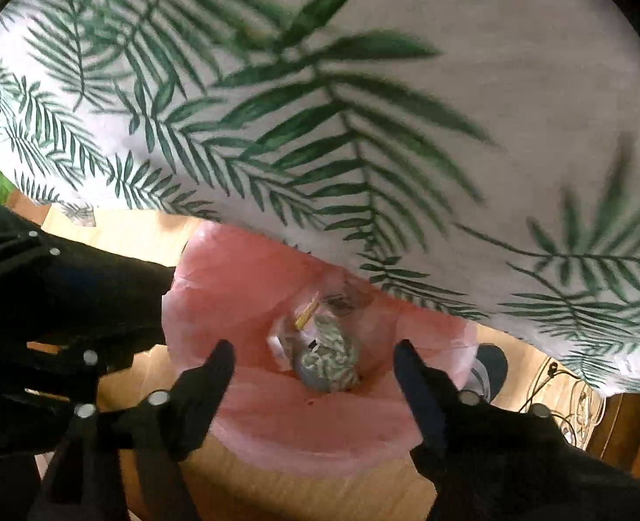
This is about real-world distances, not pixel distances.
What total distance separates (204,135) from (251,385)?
25.4 centimetres

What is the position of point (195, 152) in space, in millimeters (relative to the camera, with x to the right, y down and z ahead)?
(-59, -53, 114)

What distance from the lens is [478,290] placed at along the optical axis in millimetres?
111

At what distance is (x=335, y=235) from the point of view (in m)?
0.143

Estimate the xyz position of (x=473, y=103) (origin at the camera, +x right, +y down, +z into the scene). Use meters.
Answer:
(0.031, -0.032, 0.041)

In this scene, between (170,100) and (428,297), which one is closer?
(170,100)

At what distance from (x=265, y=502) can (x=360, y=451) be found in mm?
465

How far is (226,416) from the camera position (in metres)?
0.221

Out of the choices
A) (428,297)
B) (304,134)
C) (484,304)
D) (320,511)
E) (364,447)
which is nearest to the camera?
(304,134)

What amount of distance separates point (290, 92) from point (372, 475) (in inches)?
24.26

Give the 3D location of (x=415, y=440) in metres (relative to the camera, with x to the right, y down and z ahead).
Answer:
(0.085, 0.156, 0.189)

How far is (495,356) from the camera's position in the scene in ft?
1.373

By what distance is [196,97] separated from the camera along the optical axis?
0.076 m

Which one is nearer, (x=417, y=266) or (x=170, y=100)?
(x=170, y=100)

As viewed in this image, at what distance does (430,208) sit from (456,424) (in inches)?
2.67

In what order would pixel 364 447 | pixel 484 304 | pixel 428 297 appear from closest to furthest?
1. pixel 484 304
2. pixel 428 297
3. pixel 364 447

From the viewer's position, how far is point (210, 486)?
438 mm

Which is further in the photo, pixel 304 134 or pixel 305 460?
pixel 305 460

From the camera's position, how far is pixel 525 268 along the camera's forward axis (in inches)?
3.05

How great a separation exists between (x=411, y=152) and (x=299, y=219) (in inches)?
3.39

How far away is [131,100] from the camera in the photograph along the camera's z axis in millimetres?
84

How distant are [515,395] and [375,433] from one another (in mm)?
435

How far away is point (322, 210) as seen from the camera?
122mm
